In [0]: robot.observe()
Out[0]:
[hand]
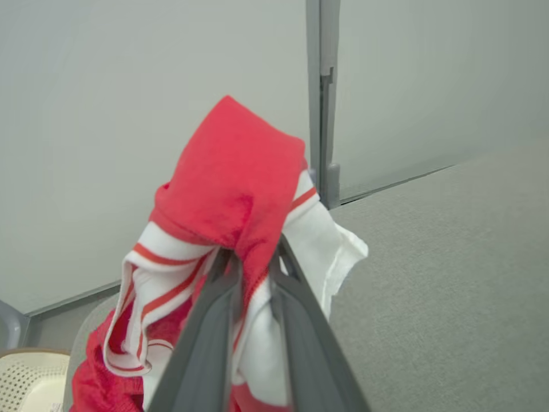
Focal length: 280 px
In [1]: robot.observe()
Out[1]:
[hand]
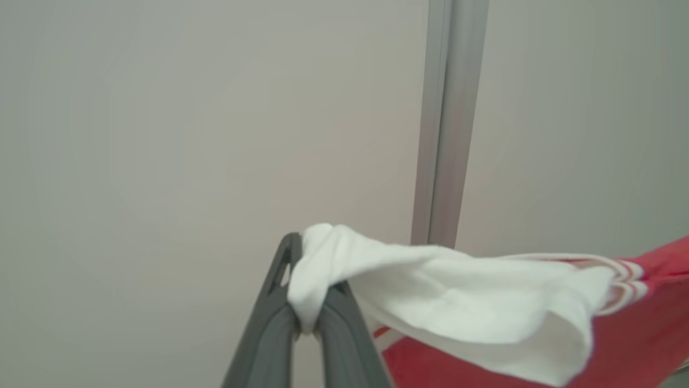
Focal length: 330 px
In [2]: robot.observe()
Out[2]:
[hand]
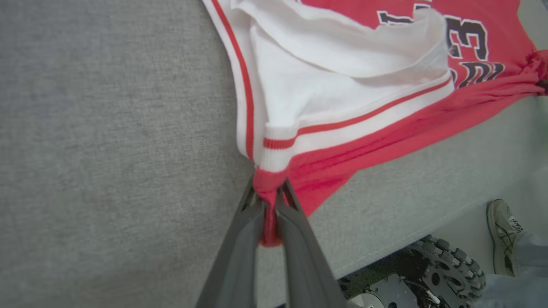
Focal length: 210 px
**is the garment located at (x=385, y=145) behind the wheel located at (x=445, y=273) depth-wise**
no

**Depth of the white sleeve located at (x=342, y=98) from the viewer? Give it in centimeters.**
about 12.9 centimeters

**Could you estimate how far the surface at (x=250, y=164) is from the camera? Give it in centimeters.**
about 11.9 centimeters

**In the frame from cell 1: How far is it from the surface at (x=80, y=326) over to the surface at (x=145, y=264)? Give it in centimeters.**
about 10.0 centimeters

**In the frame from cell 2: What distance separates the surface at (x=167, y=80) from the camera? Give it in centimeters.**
about 10.7 centimeters

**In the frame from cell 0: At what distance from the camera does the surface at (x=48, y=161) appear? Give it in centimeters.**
about 50.3 centimeters

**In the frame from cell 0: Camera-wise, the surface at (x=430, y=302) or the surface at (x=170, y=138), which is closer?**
the surface at (x=430, y=302)

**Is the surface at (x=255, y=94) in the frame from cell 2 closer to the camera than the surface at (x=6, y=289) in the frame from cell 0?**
yes

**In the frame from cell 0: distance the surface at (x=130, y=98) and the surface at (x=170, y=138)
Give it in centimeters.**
about 10.7 centimeters

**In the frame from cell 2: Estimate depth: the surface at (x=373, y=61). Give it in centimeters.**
about 13.5 centimeters

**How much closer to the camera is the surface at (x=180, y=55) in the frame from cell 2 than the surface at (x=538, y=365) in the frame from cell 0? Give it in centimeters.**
19.3 centimeters

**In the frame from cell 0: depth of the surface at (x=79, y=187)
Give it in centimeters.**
about 55.7 centimeters

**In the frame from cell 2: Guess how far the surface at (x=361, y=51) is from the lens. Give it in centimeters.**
about 13.4 centimeters

